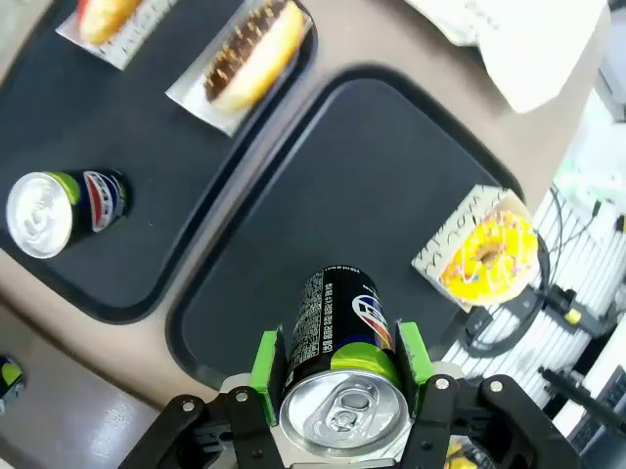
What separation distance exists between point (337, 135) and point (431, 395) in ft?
0.800

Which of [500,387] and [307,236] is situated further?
[307,236]

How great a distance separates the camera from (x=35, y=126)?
23.3 cm

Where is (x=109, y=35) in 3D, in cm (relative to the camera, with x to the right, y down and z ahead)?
(-14.8, -15.2, 18.2)

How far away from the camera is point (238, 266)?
301 mm

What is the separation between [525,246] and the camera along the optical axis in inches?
10.03

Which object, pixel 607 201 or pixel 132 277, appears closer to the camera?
pixel 132 277

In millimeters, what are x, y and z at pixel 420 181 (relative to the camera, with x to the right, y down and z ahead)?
(92, -66, 313)

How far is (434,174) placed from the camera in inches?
12.36

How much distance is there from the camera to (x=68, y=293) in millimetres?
273

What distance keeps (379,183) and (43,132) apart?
1.031 ft

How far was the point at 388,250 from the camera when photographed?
12.72 inches

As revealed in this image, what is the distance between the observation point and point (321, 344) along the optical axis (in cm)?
12.6

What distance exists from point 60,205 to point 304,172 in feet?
0.631

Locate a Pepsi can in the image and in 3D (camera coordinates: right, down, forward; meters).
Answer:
(338, 338), at (0.007, 0.032, 0.126)

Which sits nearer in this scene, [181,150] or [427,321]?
[181,150]

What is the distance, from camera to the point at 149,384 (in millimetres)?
313

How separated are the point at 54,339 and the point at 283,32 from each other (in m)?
0.349
